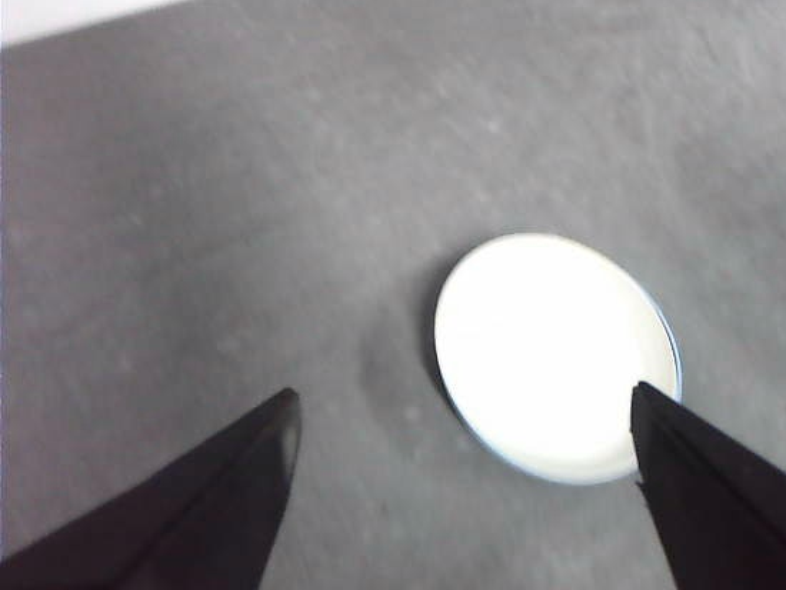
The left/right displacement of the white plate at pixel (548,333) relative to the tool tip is 6.6cm right.
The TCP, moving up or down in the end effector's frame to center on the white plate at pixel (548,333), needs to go 18.7cm down.
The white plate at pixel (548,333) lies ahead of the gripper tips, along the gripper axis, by 38.1cm.
